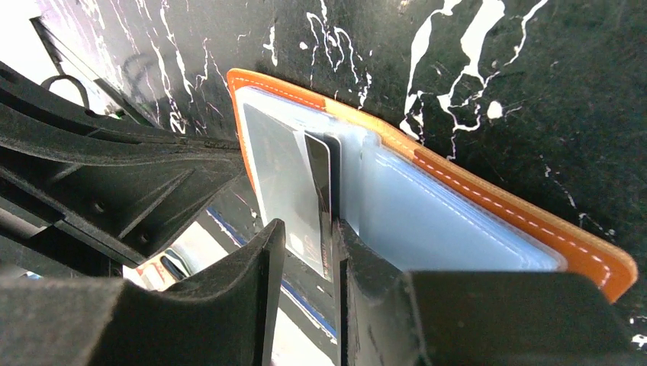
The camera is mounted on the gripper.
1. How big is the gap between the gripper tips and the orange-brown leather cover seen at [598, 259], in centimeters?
10.2 centimetres
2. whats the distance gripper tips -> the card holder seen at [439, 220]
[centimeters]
6.5 centimetres
